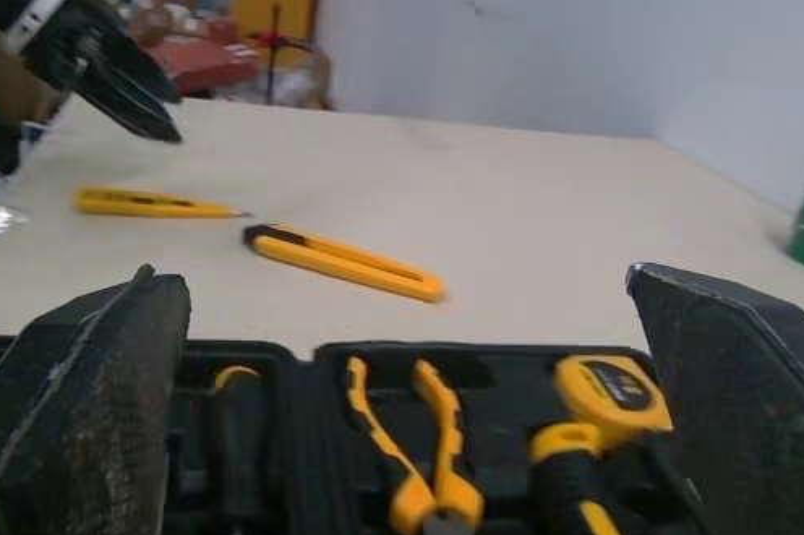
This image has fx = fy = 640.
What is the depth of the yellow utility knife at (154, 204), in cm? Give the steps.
True span ≈ 12.1 cm
Endpoints: (75, 198), (246, 212)
Span in pixels = √((246 − 75)² + (212 − 198)²) = 172 px
Depth = focal length × true span / span in pixels = 640 × 12.1 / 172 = 45.0 cm
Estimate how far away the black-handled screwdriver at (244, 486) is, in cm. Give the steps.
True span ≈ 1.9 cm
Endpoints: (213, 486), (265, 486)
Span in pixels = 265 − 213 = 52 px
Depth = focal length × true span / span in pixels = 640 × 1.9 / 52 = 23.4 cm
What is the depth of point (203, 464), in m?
0.243
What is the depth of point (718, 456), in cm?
7.5
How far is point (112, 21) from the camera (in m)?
0.429
